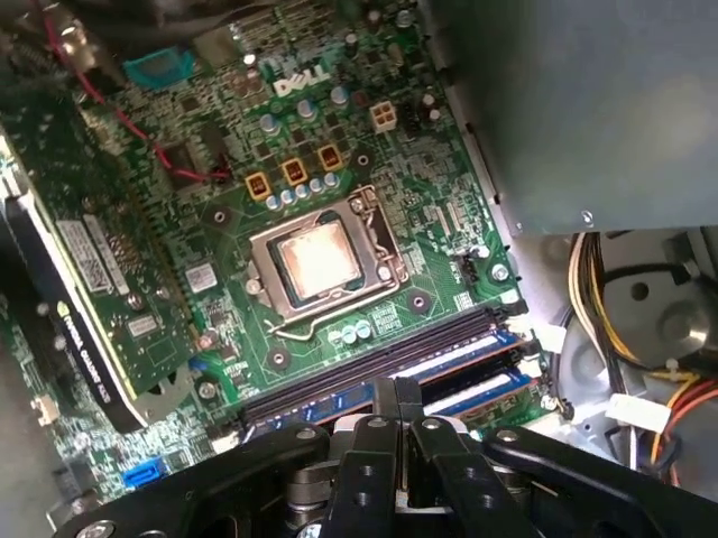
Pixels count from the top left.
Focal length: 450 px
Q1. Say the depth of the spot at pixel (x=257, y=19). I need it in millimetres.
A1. The depth is 207 mm.

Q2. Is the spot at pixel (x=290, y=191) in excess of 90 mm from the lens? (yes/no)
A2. Yes.

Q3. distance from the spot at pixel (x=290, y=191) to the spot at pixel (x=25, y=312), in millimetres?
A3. It's about 138 mm.

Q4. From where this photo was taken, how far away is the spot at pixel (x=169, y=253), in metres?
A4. It's roughly 0.216 m from the lens.

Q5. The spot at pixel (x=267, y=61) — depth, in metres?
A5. The camera is 0.212 m from the spot at pixel (x=267, y=61).

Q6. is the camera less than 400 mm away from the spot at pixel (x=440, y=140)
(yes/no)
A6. Yes.

